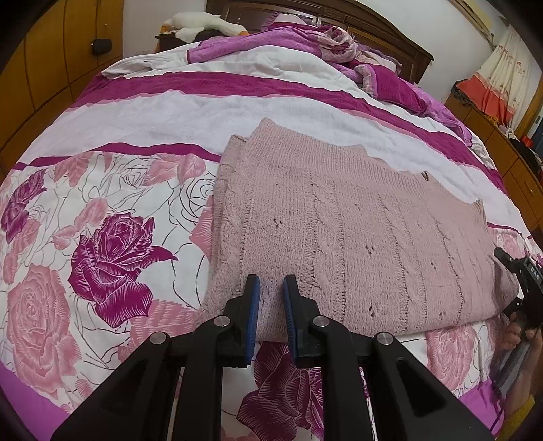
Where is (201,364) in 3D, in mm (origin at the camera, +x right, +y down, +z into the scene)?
(-22, 44, 54)

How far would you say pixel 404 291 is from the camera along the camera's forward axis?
12.8cm

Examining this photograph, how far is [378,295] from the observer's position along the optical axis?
124 millimetres

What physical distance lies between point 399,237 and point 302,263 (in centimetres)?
10.0

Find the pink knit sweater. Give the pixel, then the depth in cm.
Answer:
(339, 231), 15.5 cm

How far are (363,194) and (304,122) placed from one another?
158 millimetres

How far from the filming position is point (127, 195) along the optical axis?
0.158 metres

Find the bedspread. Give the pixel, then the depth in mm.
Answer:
(101, 210), 145 mm

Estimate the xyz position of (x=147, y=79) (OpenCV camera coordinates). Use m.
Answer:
(-0.311, -0.370, 0.353)

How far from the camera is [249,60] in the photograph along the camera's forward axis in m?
0.418

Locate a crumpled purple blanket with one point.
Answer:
(339, 51)

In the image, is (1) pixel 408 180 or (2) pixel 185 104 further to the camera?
(2) pixel 185 104

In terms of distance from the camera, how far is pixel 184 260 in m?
0.133

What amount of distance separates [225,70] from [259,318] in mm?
540

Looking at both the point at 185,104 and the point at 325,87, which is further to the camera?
the point at 325,87

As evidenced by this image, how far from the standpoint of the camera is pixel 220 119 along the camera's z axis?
243 mm

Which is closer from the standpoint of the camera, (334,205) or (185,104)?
(334,205)

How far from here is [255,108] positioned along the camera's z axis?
27.7cm

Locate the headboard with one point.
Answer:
(373, 26)

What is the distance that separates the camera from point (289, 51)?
1.419ft

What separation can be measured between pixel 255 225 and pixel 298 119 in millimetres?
219
